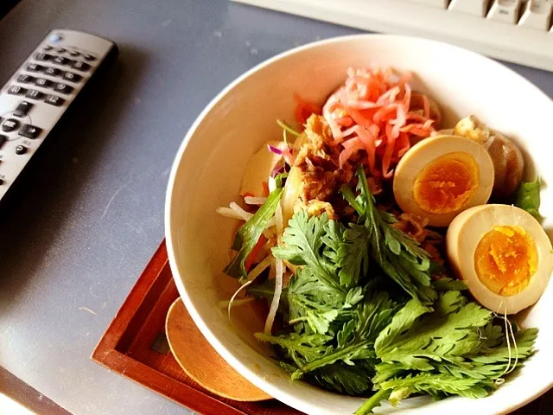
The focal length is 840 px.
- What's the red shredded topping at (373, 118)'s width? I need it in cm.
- 4.7 cm
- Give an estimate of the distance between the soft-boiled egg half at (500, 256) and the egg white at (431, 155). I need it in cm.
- 5.2 cm
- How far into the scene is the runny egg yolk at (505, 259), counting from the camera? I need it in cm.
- 34.6 cm
